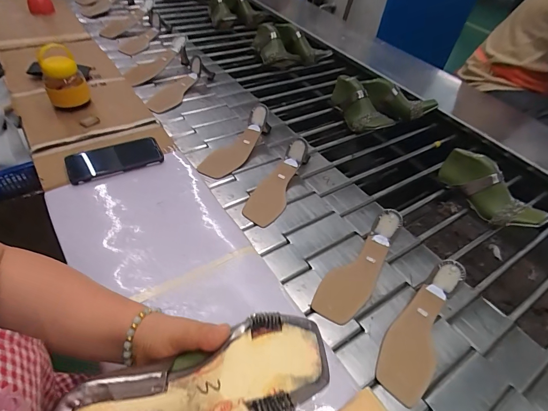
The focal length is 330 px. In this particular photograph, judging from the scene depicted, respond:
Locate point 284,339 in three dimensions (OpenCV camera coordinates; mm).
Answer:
(9, 116, 291)

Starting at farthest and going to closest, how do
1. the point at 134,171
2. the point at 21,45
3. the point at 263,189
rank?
the point at 21,45 > the point at 263,189 > the point at 134,171

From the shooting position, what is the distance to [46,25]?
1.063 metres

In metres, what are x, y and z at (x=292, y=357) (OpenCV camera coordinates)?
(0.016, 0.129, 0.284)

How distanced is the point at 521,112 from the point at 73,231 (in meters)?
1.278

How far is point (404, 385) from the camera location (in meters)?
0.466

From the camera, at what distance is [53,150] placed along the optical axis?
628 mm

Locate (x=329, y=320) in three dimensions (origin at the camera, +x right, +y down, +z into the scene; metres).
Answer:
(0.085, 0.176, 0.511)

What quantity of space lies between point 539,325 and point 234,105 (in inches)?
35.64

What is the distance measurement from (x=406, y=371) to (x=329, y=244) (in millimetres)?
231

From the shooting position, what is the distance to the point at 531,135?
104.4cm

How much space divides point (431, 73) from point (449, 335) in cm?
103.8

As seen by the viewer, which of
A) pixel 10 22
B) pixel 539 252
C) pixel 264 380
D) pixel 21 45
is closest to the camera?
pixel 264 380

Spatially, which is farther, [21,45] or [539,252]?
[21,45]

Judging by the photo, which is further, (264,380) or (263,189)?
(263,189)

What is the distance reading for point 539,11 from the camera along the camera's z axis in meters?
1.036

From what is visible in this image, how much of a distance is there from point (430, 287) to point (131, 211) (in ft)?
1.670

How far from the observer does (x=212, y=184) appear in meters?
0.684

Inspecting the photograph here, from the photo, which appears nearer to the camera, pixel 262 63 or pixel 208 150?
pixel 208 150

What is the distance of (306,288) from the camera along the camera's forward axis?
543 mm

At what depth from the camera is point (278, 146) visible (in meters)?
0.814

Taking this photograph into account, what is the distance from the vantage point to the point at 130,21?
1.198 m

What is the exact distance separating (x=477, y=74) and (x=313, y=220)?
38.11 inches
